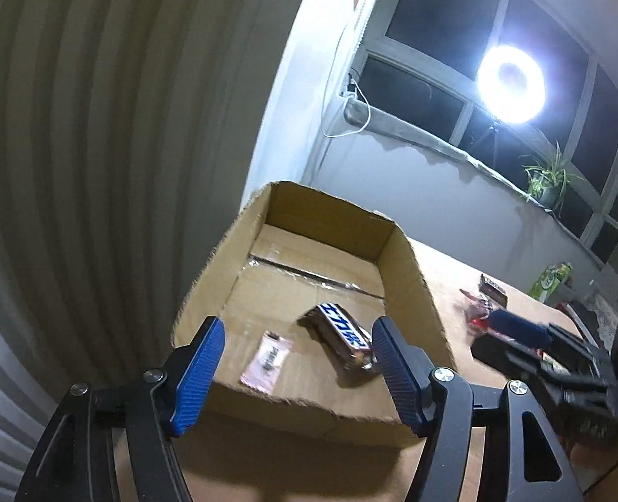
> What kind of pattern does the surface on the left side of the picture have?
Vertical ridges or folds
> What is the depth value of the point at (400, 114), in millimeters? Leave out the unit.
1364
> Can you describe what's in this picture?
A gripper with blue pads on its fingers is in front of an open cardboard box holding two wrapped snacks, with a bright ring light and a plant by the windows behind.
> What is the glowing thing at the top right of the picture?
It is a ring light.
> Tell me which of the small pink wrapper at pixel (266, 361) and the open cardboard box at pixel (410, 265) sits nearer to the lens.
small pink wrapper
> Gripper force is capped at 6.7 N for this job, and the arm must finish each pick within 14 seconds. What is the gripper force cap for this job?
The gripper force is capped at 6.7 N.
> Where along the depth axis is the point at (144, 83), counting from the camera, in millimeters? Leave out the unit.
169
